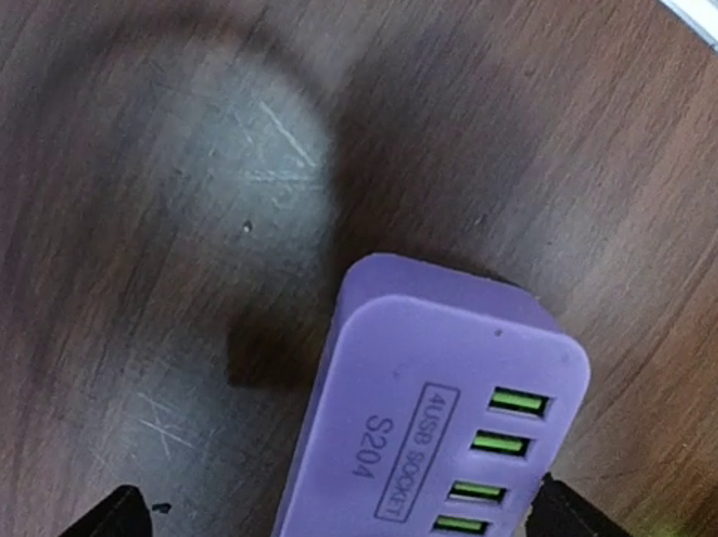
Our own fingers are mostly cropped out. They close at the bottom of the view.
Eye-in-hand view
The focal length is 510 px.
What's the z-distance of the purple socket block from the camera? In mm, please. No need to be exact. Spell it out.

eighty-three millimetres

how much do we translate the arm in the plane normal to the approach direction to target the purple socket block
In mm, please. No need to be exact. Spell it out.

right: fourteen millimetres and up: forty millimetres

